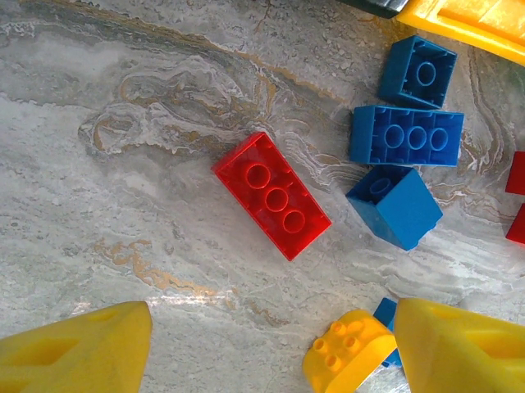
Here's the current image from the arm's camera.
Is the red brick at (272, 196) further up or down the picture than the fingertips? up
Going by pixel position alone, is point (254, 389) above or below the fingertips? below
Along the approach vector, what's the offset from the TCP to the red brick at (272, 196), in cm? ~8.4 cm
